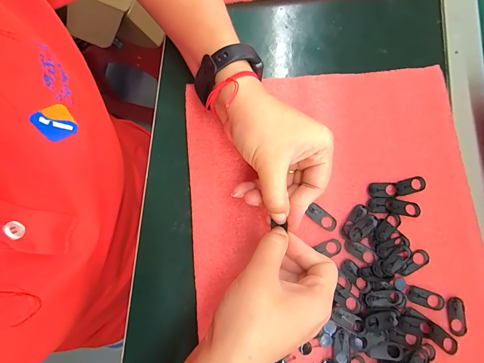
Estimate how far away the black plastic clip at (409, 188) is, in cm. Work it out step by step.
Opposite edges: (395, 189), (425, 182)
Real size ≈ 2.9 cm
Size in the image = √((425 − 395)² + (189 − 182)²) = 31 px
Focal length ≈ 290 px
Distance from the camera = focal length × real size ÷ size in the image = 290 × 2.9 ÷ 31 = 27.1 cm
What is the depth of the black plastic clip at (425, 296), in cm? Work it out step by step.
Opposite edges: (407, 291), (444, 305)
Real size ≈ 3.4 cm
Size in the image = √((444 − 407)² + (305 − 291)²) = 40 px
Distance from the camera = focal length × real size ÷ size in the image = 290 × 3.4 ÷ 40 = 24.6 cm
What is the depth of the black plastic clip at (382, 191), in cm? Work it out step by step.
Opposite edges: (367, 190), (396, 190)
Real size ≈ 2.7 cm
Size in the image = 396 − 367 = 29 px
Distance from the camera = focal length × real size ÷ size in the image = 290 × 2.7 ÷ 29 = 27.0 cm
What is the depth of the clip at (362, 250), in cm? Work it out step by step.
Opposite edges: (345, 240), (375, 259)
Real size ≈ 3.2 cm
Size in the image = √((375 − 345)² + (259 − 240)²) = 36 px
Distance from the camera = focal length × real size ÷ size in the image = 290 × 3.2 ÷ 36 = 25.8 cm
